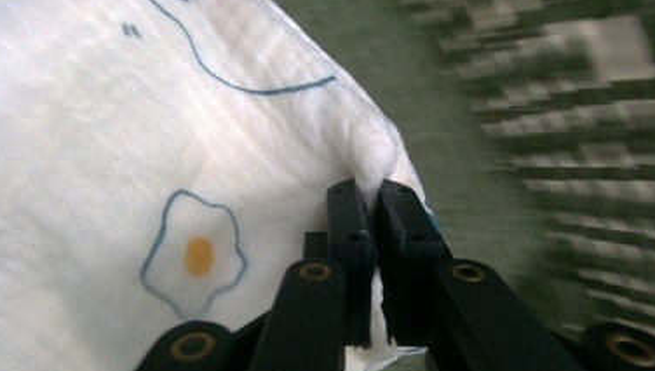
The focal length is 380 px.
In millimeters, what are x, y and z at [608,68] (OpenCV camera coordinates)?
(75, -31, 99)

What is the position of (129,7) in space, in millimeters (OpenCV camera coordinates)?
(-55, -49, 105)

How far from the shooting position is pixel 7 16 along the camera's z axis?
96 millimetres

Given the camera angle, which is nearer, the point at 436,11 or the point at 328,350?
the point at 328,350

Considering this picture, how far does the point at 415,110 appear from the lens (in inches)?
5.93

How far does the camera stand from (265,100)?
0.385 feet

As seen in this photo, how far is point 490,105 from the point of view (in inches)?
5.89

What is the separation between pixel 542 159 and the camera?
0.470 feet

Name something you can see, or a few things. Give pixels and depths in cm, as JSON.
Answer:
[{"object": "orange yolk", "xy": [194, 256], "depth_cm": 11.5}]

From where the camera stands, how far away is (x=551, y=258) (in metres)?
0.167

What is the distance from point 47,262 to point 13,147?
0.103 feet

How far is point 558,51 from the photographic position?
10.8cm

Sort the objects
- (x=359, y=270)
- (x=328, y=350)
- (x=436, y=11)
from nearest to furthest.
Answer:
(x=328, y=350) → (x=359, y=270) → (x=436, y=11)

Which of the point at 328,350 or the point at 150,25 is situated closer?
the point at 328,350

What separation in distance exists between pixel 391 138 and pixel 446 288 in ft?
0.174

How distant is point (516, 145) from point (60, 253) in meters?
0.161

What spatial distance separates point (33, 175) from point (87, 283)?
0.032m

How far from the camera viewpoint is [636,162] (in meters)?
0.110
